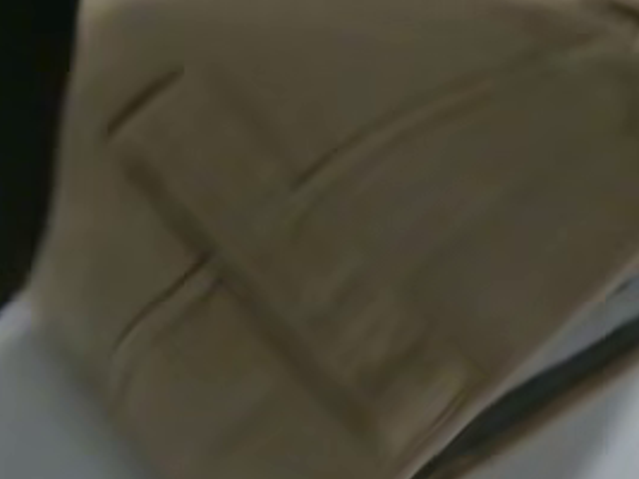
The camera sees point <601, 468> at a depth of 18 cm.
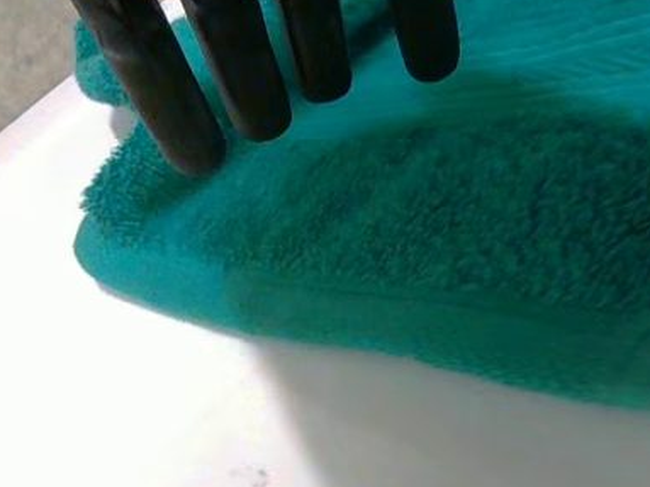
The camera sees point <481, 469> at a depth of 10 cm.
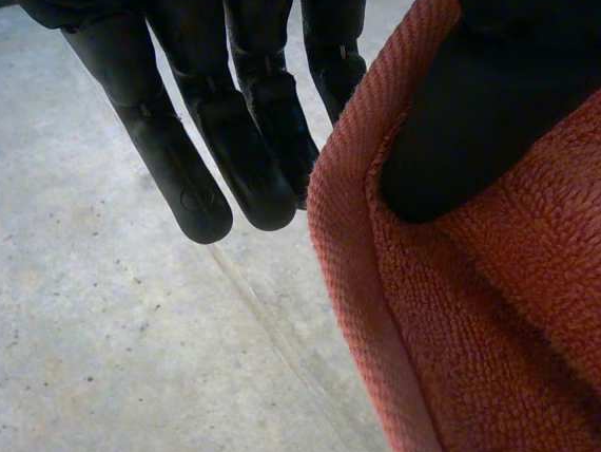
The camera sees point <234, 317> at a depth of 71 cm.
